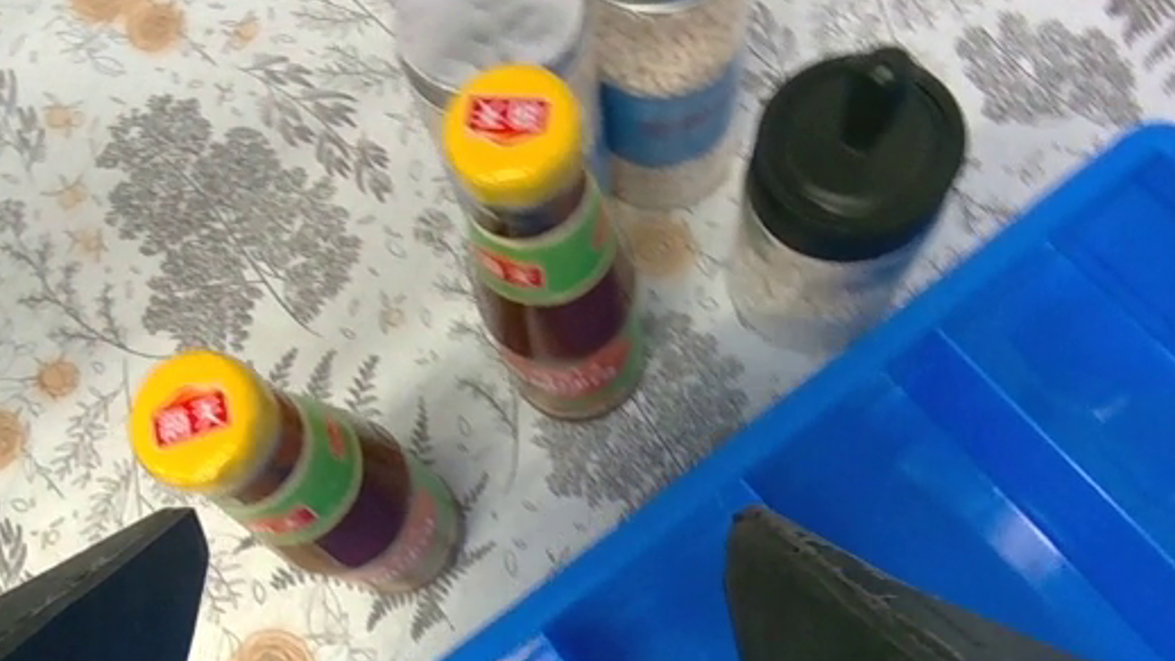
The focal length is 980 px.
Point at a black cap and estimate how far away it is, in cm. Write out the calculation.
Location: (865, 132)
Edge pixels: (807, 254), (902, 53)
Size in the image = sqrt((902 - 807)^2 + (254 - 53)^2) = 222 px
Actual size: about 6.5 cm
Distance from the camera = focal length * actual size / size in the image = 980 * 6.5 / 222 = 28.7 cm
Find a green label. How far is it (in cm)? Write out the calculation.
Location: (544, 268)
Edge pixels: (479, 275), (612, 230)
Size in the image = sqrt((612 - 479)^2 + (275 - 230)^2) = 140 px
Actual size: about 3.9 cm
Distance from the camera = focal length * actual size / size in the image = 980 * 3.9 / 140 = 27.3 cm
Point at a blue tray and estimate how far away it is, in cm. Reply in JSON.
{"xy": [1137, 467], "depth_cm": 35.1}
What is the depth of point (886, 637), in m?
0.090
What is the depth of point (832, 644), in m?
0.103
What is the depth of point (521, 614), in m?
0.300
